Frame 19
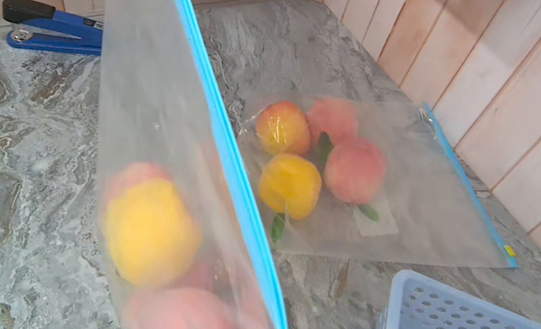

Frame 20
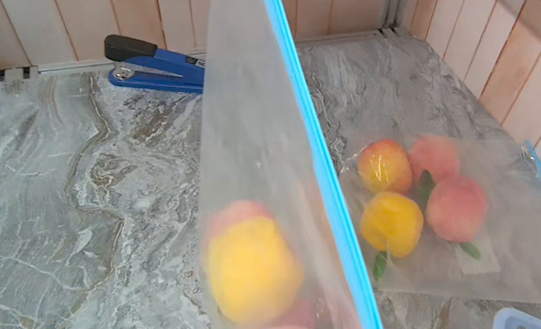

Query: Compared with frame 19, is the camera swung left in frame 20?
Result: Yes.
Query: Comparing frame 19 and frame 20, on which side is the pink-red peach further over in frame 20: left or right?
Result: Right.
